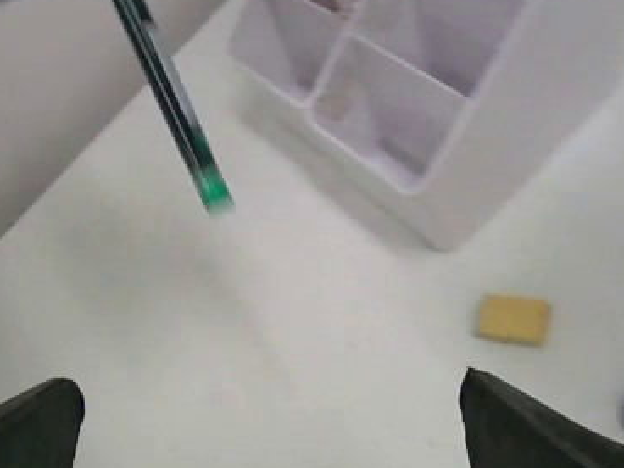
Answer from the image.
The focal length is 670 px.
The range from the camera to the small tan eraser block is 34 centimetres.
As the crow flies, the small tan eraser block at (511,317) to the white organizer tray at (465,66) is 15 centimetres.
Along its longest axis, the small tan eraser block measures 3 centimetres.
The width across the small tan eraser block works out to 2 centimetres.
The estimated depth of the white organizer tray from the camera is 39 centimetres.
